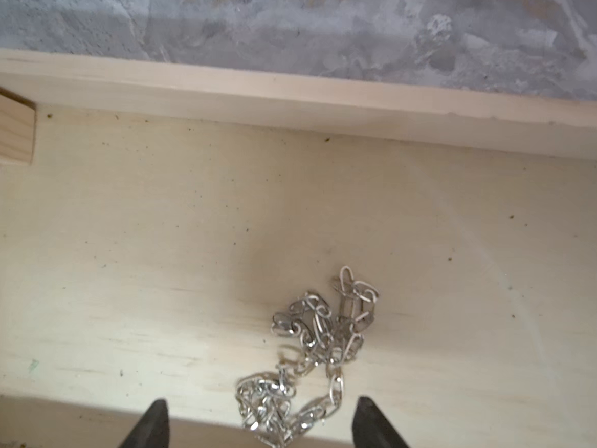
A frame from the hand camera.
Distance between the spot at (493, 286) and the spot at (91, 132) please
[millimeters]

Approx. 170 millimetres

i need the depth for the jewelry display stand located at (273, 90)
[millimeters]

Approx. 104 millimetres

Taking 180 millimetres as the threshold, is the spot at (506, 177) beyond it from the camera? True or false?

False

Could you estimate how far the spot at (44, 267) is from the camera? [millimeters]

Approx. 133 millimetres

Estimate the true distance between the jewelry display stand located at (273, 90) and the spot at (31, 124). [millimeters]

Approx. 104 millimetres

